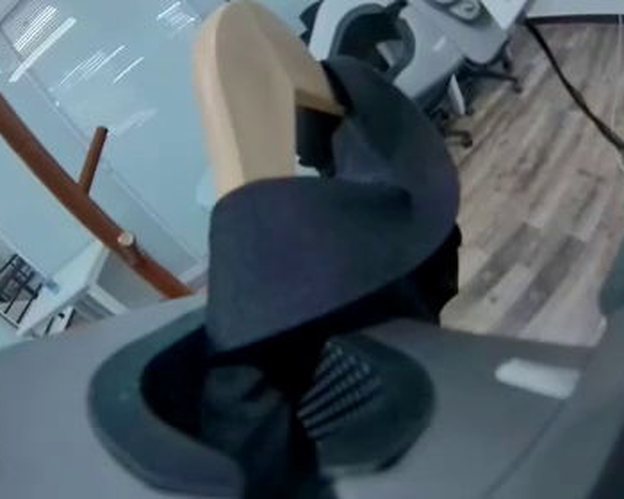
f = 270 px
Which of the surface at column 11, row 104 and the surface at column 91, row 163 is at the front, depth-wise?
the surface at column 91, row 163
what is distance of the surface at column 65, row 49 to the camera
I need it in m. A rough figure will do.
about 0.88 meters
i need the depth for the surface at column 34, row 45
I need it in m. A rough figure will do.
about 0.77 meters
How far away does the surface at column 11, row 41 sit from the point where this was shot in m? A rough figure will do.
about 0.67 meters
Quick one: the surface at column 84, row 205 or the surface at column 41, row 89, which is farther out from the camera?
the surface at column 41, row 89
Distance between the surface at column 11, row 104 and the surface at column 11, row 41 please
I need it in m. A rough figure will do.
about 0.44 meters
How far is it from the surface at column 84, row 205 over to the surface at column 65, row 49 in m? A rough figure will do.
about 1.77 meters
